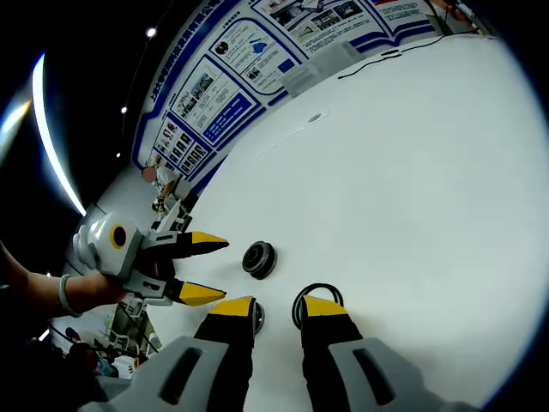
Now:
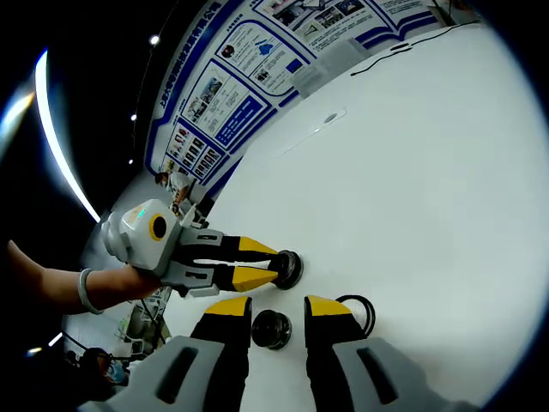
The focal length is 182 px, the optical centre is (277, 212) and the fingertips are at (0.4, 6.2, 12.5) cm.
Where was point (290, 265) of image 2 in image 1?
[264, 256]
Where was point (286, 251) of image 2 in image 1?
[261, 242]
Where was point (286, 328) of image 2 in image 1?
[260, 316]
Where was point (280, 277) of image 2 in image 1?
[253, 267]
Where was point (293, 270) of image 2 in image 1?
[267, 260]
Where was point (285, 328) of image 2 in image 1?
[258, 316]
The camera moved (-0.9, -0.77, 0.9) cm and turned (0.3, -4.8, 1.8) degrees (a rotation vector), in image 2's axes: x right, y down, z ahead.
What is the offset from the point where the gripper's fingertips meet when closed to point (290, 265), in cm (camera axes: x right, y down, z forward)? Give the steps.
In image 1: (264, 256)
Lens distortion: small
Corrected for the turn = (264, 256) rotated by (-0.3, 4.8, -1.8) degrees = (281, 257)
Parallax in x = 281 − 290 = -9 px, too small to triangulate
Depth ≈ 18.5 cm
Right of the camera ≈ 1.3 cm
Down from the camera ≈ 5.6 cm
From the fingertips = (right, down, depth) − fingertips = (1.3, 5.6, 18.5) − (0.4, 6.2, 12.5) = (0.9, -0.6, 6.0) cm
Between the fingers? no
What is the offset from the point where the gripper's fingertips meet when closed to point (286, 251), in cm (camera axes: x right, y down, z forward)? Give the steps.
In image 1: (261, 242)
Lens distortion: small
Corrected for the turn = (261, 242) rotated by (-0.3, 4.8, -1.8) degrees = (277, 243)
Parallax in x = 277 − 286 = -9 px, too small to triangulate
Depth ≈ 20.4 cm
Right of the camera = (x − centre x) × depth / focal length = (286 − 277) × 20.4 / 182 = 1.0 cm
Down from the camera = (y − centre y) × depth / focal length = (251 − 212) × 20.4 / 182 = 4.4 cm
From the fingertips = (right, down, depth) − fingertips = (1.0, 4.4, 20.4) − (0.4, 6.2, 12.5) = (0.6, -1.8, 7.9) cm
Between the fingers? no
